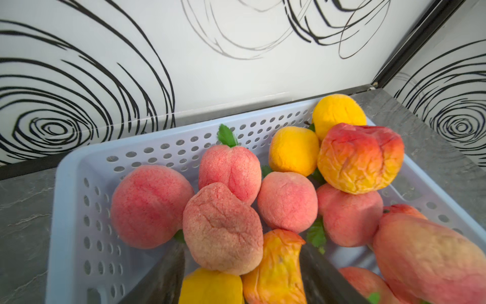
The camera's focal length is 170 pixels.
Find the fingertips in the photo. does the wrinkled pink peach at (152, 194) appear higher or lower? higher
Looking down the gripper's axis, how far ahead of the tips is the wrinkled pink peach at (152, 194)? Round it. 2 in
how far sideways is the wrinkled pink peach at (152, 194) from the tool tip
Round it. left by 3 in
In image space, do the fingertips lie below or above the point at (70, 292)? above
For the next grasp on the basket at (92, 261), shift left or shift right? left
